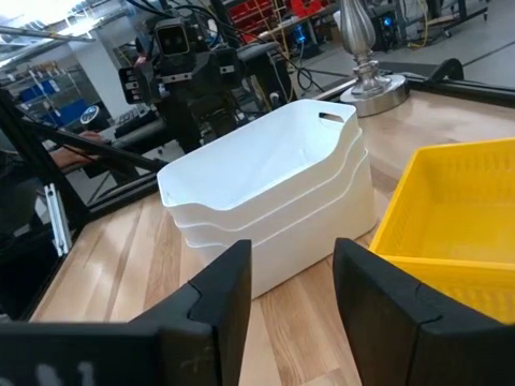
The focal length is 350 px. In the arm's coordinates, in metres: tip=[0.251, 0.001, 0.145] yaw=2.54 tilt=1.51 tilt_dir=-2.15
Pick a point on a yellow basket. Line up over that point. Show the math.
Yellow basket: at (493, 216)
Where the gripper would land: below the picture
Gap right in the picture ≈ 0.149 m
Gap up in the picture ≈ 0.175 m
Picture right, in the arm's axes = (cos(yaw), sin(yaw)) = (cos(2.54), sin(2.54)) = (-0.824, 0.566)
Picture up, in the arm's axes = (-sin(yaw), cos(yaw)) = (-0.566, -0.824)
Move = gap right × picture right + gap up × picture up = 0.149 × (-0.824, 0.566) + 0.175 × (-0.566, -0.824) = (-0.222, -0.060) m
Goal = tip + move = (0.251, 0.001) + (-0.222, -0.060) = (0.029, -0.059) m
Length of the move = √((-0.222)² + (-0.060)²) = 0.230 m
Already lined up (within 0.02 m)? 0.230 ≥ 0.02, so no
